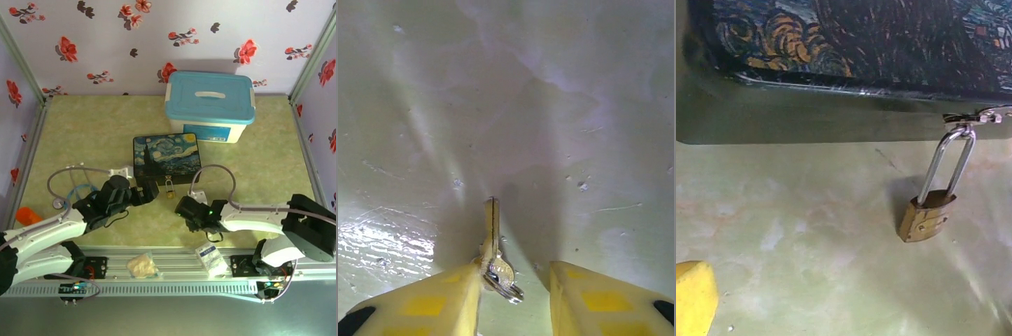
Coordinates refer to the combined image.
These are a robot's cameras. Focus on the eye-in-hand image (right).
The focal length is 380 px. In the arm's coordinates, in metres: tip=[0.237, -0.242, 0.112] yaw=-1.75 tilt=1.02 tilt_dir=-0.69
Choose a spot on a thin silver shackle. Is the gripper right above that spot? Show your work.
Thin silver shackle: pixel (933, 169)
Spot straight below the gripper: (765, 259)
Error right in the image ≈ 0.066 m
Error up in the image ≈ 0.045 m
Image right, in the arm's axes = (cos(yaw), sin(yaw)) = (cos(-1.75), sin(-1.75)) = (-0.178, -0.984)
Image up, in the arm's axes = (-sin(yaw), cos(yaw)) = (0.984, -0.178)
Move = error right * image right + error up * image up = 0.066 * (-0.178, -0.984) + 0.045 * (0.984, -0.178) = (0.033, -0.073) m
Target = tip + move = (0.237, -0.242) + (0.033, -0.073) = (0.270, -0.315) m
Distance to move = sqrt(0.033^2 + (-0.073)^2) = 0.080 m
Lined up (within 0.02 m)? 0.080 >= 0.02, so no
